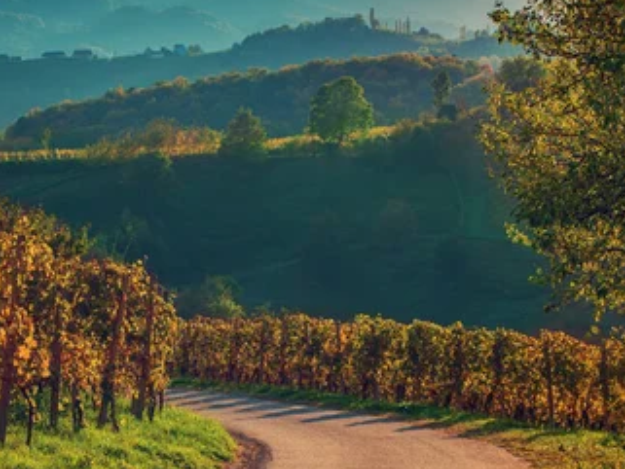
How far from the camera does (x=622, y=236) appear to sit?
13364mm

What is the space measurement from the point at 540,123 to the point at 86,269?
45.0 ft

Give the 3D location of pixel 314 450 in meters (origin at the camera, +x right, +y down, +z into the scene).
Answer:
(0.05, 5.82, 28.46)

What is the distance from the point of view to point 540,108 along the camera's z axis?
52.3 feet

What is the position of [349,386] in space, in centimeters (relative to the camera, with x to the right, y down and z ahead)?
(190, 788, 5507)

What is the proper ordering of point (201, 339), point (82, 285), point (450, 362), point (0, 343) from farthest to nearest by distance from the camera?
point (201, 339), point (450, 362), point (82, 285), point (0, 343)

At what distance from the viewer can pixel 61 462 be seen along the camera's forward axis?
18.1m

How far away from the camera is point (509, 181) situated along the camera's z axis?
1571 cm

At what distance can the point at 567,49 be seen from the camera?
1459 centimetres

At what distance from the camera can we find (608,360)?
38.7 m

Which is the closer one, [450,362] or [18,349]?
[18,349]

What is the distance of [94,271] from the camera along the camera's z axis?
26.1 metres

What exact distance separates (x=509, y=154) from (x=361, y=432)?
19703 mm

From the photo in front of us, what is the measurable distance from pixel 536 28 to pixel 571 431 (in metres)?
24.3

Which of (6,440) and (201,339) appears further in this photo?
(201,339)

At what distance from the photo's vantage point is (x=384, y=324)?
166 feet

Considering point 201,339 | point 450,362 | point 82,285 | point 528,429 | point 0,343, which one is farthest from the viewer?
point 201,339

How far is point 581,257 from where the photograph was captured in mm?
13981

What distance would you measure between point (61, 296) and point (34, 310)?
75 centimetres

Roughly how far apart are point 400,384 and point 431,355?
3249 millimetres

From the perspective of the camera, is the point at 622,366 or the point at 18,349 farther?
the point at 622,366

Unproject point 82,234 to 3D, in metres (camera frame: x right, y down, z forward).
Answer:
(-6.85, -0.01, 31.14)

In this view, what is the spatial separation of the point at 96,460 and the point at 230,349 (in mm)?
43585
